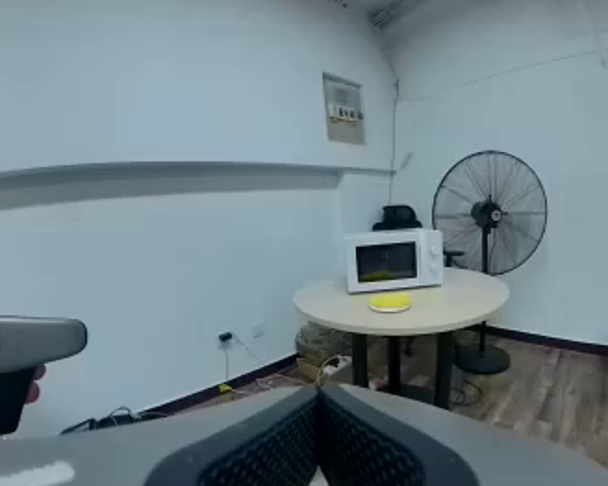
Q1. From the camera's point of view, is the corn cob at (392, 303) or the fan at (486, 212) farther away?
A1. The fan

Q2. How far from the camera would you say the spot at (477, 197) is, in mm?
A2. ~1678 mm

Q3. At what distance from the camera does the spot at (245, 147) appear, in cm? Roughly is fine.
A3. ~165 cm

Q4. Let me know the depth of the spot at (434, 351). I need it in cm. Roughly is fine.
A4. ~193 cm

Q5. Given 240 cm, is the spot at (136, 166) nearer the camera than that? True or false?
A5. True

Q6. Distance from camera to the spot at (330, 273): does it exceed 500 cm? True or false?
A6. False

